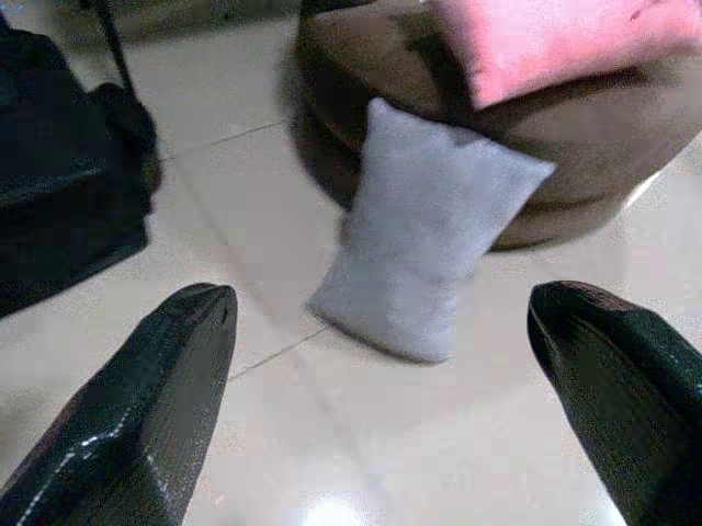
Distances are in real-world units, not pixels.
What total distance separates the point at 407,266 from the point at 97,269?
1.912ft

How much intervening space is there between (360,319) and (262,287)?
20.0cm

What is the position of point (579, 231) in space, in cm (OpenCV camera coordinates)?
(50.4, -6.2, 98.1)

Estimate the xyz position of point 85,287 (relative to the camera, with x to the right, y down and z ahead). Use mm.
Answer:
(-502, 53, 826)

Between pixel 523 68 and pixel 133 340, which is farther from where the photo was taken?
pixel 523 68

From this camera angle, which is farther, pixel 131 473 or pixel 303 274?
pixel 303 274

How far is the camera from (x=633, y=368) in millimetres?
68

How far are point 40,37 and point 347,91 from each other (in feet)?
2.00

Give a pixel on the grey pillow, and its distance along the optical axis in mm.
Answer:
(425, 228), 662 mm

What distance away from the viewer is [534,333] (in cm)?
10.1

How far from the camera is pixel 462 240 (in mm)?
663

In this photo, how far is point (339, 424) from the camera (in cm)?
71.8

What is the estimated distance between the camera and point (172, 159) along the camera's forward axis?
3.282 feet

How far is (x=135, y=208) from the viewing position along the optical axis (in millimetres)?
794

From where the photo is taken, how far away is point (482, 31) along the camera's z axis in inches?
22.08

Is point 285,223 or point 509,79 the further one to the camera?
point 285,223

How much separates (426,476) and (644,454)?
27.33 inches

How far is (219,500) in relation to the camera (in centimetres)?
63.7
